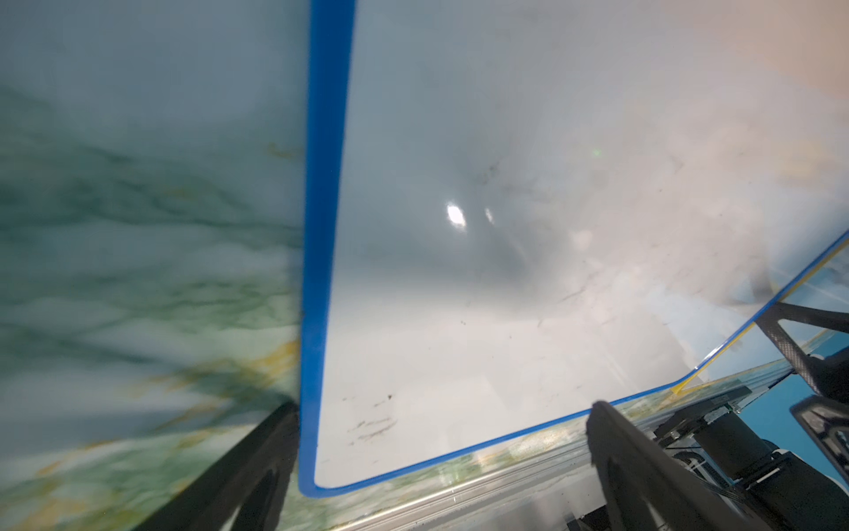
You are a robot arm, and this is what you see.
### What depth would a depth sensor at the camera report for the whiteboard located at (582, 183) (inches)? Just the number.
3.1

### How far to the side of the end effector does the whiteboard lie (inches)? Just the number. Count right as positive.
1.5

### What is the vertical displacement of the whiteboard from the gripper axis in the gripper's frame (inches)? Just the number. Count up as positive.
2.7

